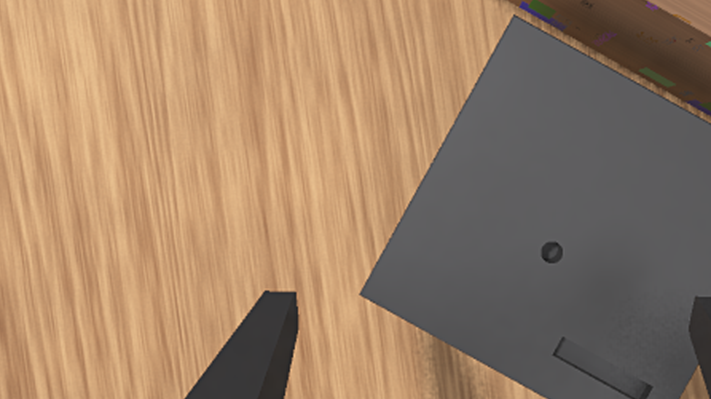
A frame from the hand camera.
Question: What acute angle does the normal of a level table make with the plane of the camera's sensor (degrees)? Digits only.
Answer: 83

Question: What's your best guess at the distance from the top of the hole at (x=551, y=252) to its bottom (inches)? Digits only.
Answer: 0.3

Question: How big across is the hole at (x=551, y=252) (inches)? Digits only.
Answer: 0.2

